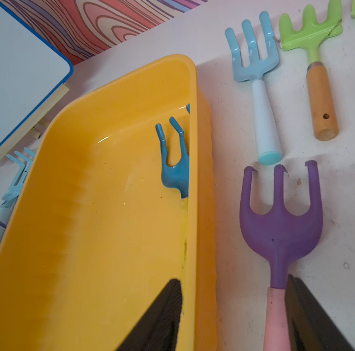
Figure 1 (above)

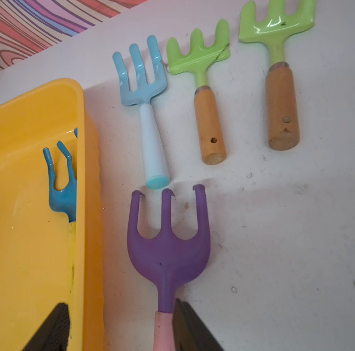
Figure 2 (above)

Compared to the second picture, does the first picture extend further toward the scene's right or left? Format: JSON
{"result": "left"}
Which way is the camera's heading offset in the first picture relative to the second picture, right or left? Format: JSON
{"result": "left"}
